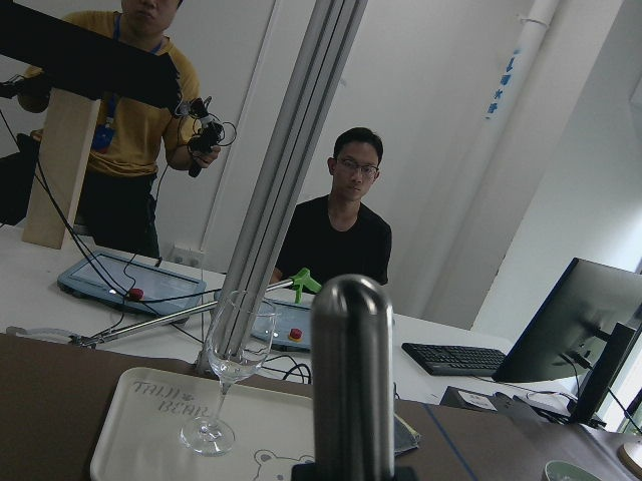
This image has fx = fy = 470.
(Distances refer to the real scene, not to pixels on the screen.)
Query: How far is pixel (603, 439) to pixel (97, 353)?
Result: 102.9 centimetres
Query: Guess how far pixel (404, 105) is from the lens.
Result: 268.8 centimetres
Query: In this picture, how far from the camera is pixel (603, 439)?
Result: 100.6 centimetres
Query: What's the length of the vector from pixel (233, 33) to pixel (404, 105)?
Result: 101.9 centimetres
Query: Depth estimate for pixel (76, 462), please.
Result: 49.9 centimetres
